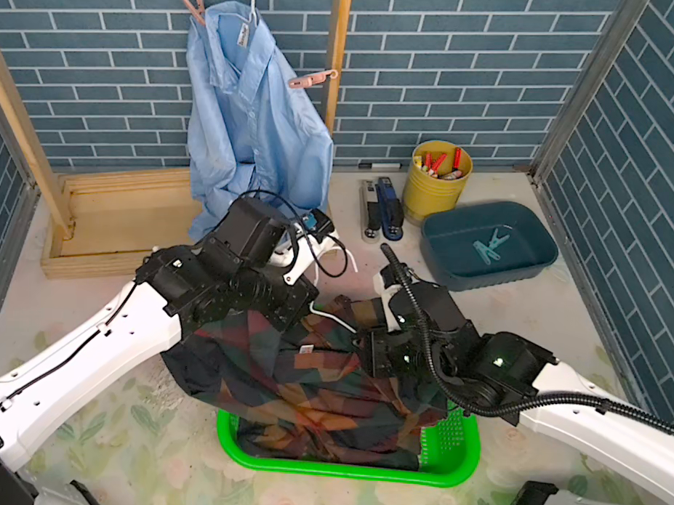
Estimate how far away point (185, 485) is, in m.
0.813
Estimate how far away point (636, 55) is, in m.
0.966
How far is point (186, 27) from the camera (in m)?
0.954
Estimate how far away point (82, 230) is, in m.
1.118
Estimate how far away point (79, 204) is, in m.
1.163
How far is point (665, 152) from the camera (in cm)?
88.4
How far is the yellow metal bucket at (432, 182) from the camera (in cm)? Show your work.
Actual span ≈ 18.2 cm
Edges: (415, 224), (450, 141)
Span in the image = sqrt((450 - 415)^2 + (224 - 141)^2) = 90 px
Focal length ≈ 540 px
Distance = focal length * actual span / span in the image = 540 * 18.2 / 90 = 109.2 cm
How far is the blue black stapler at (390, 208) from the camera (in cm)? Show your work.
Actual span ≈ 14.6 cm
Edges: (385, 176), (396, 240)
Span in the image = sqrt((396 - 385)^2 + (240 - 176)^2) = 65 px
Distance = focal length * actual span / span in the image = 540 * 14.6 / 65 = 121.3 cm
